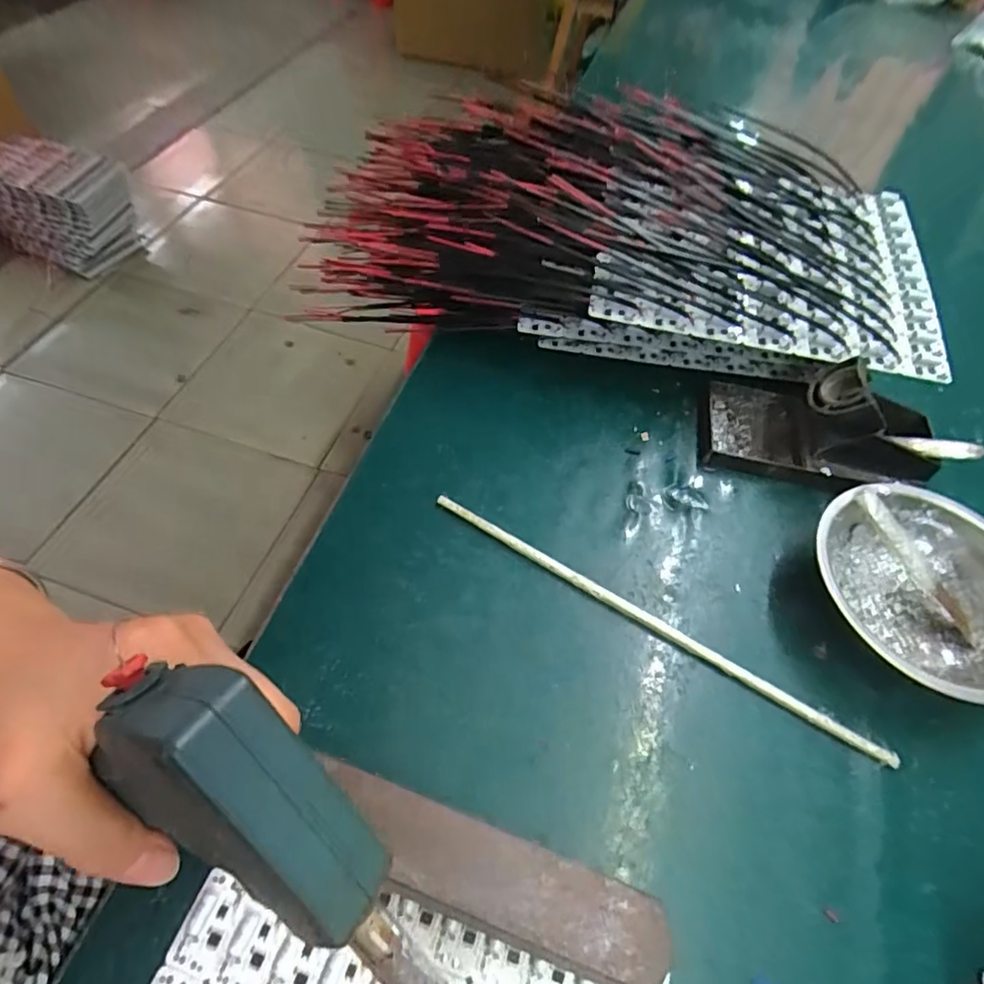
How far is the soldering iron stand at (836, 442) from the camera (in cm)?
38.8
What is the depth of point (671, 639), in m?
0.321
